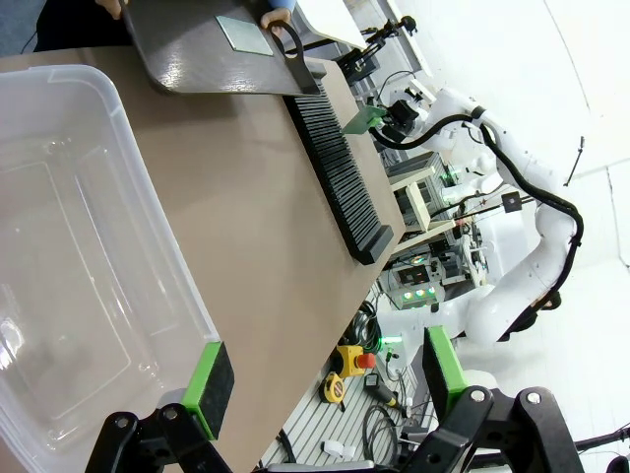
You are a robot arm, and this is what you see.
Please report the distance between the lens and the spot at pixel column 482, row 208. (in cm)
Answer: about 260.1 centimetres
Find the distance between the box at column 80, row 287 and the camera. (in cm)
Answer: about 29.7 centimetres
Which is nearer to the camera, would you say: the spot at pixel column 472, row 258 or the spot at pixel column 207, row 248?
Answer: the spot at pixel column 207, row 248
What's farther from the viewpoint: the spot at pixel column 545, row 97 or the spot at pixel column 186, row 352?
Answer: the spot at pixel column 545, row 97
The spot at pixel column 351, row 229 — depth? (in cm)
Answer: about 77.2 centimetres
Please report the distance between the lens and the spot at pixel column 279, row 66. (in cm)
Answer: about 59.4 centimetres
